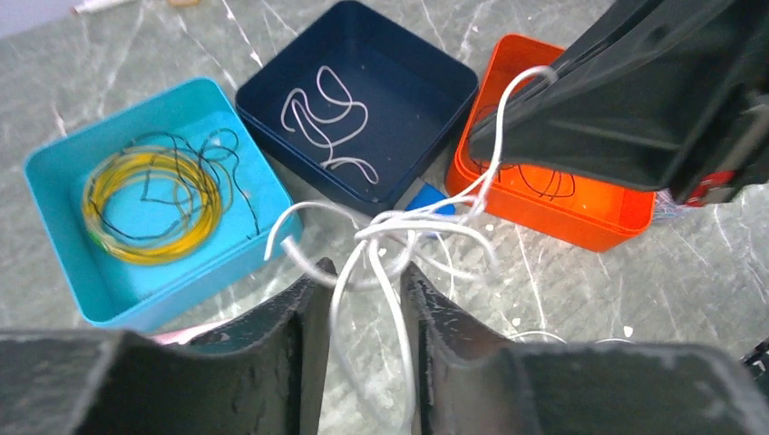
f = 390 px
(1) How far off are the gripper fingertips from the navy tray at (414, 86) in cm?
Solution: 35.2 cm
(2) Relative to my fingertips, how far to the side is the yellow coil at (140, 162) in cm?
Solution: left 24.2 cm
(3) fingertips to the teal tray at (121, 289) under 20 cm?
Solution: no
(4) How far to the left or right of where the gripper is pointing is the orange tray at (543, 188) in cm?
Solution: right 17.3 cm
